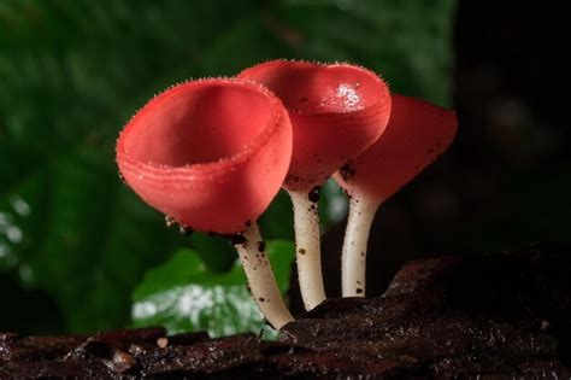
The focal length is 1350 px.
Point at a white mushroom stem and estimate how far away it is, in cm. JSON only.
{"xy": [307, 246], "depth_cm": 19.5}
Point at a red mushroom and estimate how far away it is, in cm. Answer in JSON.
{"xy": [213, 168], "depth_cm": 15.9}
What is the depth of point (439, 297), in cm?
19.7
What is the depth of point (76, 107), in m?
0.260
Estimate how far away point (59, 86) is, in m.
0.263
